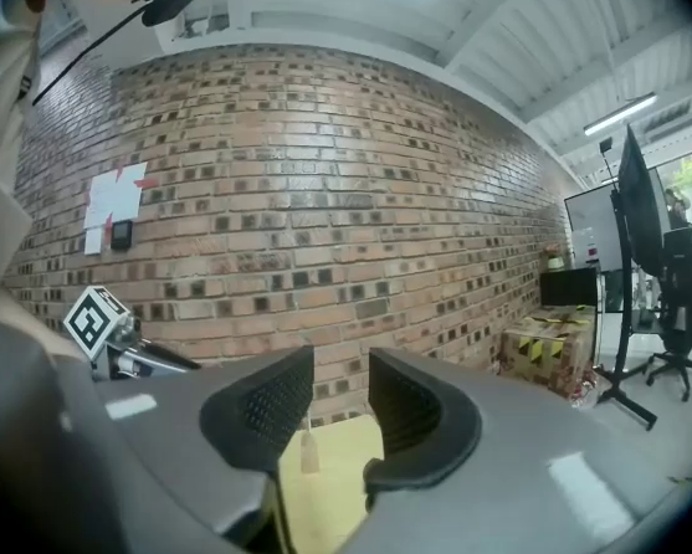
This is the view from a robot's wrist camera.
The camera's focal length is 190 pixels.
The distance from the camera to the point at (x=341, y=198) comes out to 59.6 cm.
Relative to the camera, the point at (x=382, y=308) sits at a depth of 62.9 cm.
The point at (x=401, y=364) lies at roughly 8.9 cm from the camera.
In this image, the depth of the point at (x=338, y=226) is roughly 59.2 cm.
